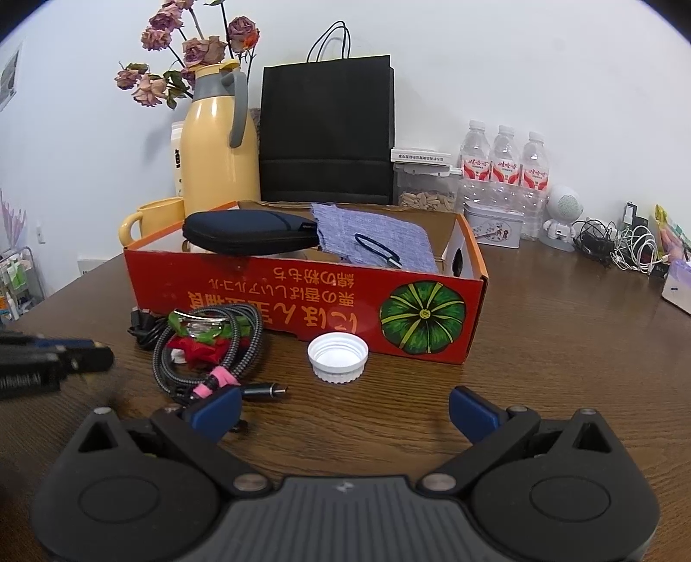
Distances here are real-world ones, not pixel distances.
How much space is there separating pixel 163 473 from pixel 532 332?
1.014 feet

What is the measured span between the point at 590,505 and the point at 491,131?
68.8cm

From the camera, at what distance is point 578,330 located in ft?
0.897

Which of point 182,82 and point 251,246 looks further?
point 182,82

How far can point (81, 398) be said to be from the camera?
178mm

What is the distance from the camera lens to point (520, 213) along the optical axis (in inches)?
19.58

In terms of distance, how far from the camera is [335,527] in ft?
0.145

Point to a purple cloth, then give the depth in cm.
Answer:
[371, 235], 32.0 cm

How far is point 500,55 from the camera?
1.452ft

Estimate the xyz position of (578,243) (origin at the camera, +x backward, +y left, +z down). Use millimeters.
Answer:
(-546, -495, -146)

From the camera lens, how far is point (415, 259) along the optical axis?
33.4 centimetres

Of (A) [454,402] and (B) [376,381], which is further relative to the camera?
(B) [376,381]

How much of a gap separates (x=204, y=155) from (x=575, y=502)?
0.550 meters

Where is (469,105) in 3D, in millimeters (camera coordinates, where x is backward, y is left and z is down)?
(-520, -249, -419)

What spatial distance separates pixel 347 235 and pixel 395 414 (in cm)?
17.5

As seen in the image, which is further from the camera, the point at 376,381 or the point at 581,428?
the point at 376,381

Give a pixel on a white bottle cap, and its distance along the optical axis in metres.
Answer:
(337, 358), 0.213 metres

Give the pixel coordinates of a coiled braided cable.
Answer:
(207, 350)

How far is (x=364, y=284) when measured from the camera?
0.214m

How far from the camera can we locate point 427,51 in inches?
18.88
